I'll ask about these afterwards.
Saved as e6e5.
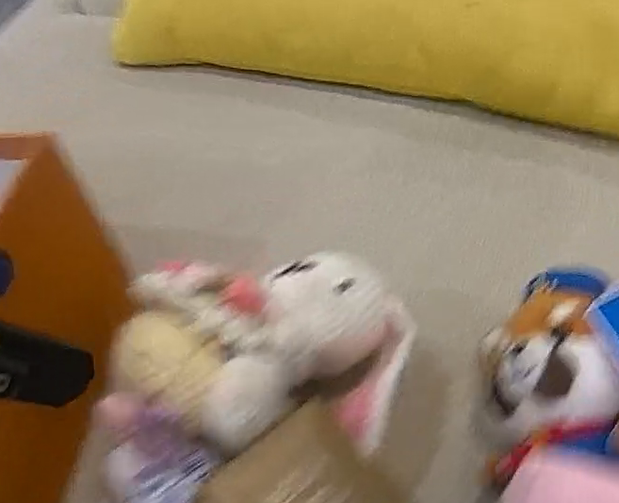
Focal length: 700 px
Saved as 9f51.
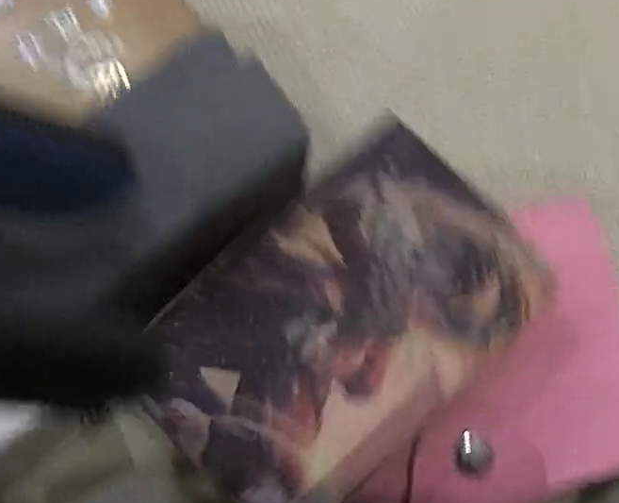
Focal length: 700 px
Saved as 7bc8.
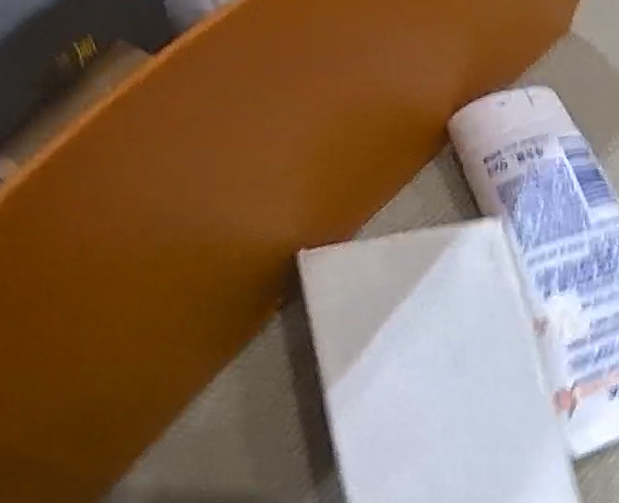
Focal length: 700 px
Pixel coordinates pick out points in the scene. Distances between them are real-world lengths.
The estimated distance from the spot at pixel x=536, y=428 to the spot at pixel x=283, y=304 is 3.4 inches.
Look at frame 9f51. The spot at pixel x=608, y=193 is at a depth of 7.5 inches.
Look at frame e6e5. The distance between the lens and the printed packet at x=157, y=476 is 9.8 inches.
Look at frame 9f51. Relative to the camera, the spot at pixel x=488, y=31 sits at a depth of 8.4 inches.
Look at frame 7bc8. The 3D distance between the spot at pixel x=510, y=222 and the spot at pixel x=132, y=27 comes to 5.1 inches.
